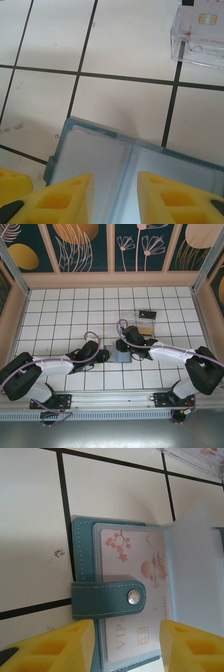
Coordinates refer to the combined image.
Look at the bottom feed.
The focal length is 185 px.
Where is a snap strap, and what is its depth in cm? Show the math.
Position in the image: (102, 599)
Edges: (71, 601), (145, 599)
Size in pixels = sqrt((145 - 71)**2 + (601 - 599)**2) = 74 px
Real size ~ 4.7 cm
Depth = focal length * real size / size in pixels = 185 * 4.7 / 74 = 11.8 cm
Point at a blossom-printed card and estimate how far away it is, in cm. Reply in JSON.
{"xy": [130, 555], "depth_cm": 12.9}
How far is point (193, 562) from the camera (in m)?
0.16
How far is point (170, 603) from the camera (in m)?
0.14
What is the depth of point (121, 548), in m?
0.13
